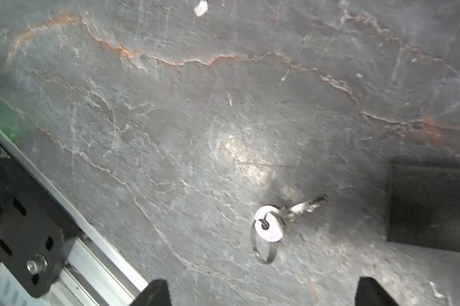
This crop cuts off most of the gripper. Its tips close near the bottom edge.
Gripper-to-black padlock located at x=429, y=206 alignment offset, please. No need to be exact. Right: 7 centimeters and up: 2 centimeters.
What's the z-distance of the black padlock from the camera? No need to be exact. Approx. 11 centimeters.
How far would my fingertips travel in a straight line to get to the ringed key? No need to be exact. Approx. 5 centimeters.
